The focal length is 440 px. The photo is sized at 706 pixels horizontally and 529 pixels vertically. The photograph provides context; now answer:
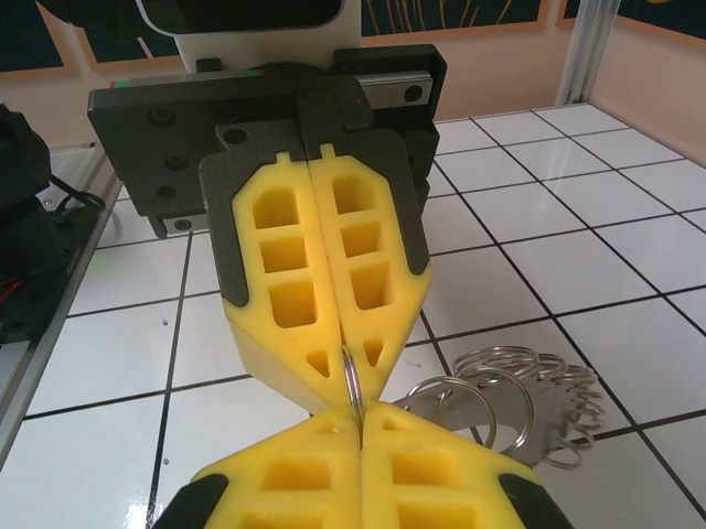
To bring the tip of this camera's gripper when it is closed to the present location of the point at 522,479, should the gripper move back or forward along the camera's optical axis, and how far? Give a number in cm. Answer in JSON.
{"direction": "back", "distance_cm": 3.2}

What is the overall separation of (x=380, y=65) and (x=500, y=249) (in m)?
0.319

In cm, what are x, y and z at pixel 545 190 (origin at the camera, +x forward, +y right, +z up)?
(49.5, 22.0, 9.0)

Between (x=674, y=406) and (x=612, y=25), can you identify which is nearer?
(x=674, y=406)

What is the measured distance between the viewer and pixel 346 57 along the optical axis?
127 mm

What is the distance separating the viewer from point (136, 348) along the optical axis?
1.129 ft

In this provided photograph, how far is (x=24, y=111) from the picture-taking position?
2.032ft

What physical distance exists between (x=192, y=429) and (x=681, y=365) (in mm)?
343

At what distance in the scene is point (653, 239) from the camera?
41.7 cm

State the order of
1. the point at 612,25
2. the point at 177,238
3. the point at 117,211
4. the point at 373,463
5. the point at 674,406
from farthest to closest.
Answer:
1. the point at 612,25
2. the point at 117,211
3. the point at 177,238
4. the point at 674,406
5. the point at 373,463

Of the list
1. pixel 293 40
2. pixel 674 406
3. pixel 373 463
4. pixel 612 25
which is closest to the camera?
pixel 373 463

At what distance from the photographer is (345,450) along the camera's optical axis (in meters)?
0.071

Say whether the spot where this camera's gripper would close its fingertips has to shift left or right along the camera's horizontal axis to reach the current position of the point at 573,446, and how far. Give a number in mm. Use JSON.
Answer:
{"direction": "right", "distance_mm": 126}

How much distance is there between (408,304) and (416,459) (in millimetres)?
39

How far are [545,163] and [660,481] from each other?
0.395 meters

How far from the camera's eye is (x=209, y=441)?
11.04 inches

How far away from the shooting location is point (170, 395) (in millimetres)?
309

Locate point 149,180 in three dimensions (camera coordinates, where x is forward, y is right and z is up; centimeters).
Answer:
(12.7, -6.0, 2.6)

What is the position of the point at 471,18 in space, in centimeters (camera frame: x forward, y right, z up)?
(65.3, 18.0, 38.0)

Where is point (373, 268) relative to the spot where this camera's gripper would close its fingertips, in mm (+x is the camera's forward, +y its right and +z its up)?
(11, 3, 35)

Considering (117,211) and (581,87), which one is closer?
(117,211)

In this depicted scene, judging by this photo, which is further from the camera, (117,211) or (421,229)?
(117,211)

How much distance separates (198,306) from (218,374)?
80 millimetres

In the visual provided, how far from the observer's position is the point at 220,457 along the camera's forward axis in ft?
0.891

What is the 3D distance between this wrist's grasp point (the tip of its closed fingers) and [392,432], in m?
0.018

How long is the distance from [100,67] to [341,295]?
2.220 feet

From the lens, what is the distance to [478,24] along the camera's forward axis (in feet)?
2.166
